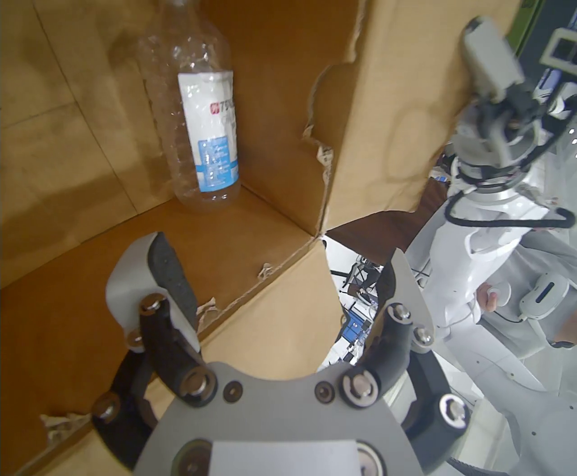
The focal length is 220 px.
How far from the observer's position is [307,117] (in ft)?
0.526

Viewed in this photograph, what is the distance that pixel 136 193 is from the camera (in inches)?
8.41

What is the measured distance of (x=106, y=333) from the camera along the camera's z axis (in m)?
0.149

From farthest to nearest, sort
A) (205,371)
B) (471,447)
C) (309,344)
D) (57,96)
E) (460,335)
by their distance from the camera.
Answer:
(471,447) → (460,335) → (309,344) → (57,96) → (205,371)

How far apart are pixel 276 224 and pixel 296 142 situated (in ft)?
0.284

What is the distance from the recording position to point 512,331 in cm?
62.5

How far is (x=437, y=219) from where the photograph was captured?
2.289ft

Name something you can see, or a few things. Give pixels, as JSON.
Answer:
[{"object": "clear plastic bottle", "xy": [204, 130]}]

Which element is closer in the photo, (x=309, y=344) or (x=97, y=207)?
(x=97, y=207)

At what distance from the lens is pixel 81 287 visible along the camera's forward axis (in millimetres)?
171

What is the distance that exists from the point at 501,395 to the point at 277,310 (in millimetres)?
455

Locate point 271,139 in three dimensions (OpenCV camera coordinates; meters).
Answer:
(-0.009, -0.093, 0.196)

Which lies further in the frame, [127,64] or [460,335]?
[460,335]

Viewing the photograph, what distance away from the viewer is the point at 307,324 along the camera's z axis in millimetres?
228

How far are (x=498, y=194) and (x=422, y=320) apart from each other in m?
0.228

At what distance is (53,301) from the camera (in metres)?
0.161

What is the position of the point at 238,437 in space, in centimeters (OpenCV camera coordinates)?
(-1.0, 4.6, 4.7)

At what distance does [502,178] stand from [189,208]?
1.056ft
